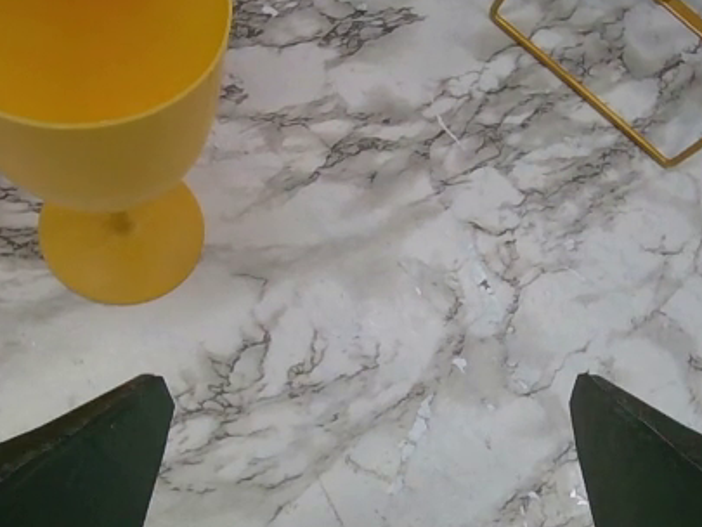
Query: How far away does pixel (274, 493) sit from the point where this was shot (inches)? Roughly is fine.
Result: 12 inches
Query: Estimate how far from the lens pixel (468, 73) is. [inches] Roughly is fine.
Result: 16 inches
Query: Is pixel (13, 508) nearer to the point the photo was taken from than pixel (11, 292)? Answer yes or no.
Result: yes
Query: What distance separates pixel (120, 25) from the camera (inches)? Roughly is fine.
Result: 9 inches
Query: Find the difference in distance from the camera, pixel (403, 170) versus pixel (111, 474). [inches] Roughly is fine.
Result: 10 inches
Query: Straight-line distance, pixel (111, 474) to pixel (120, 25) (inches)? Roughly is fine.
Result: 7 inches
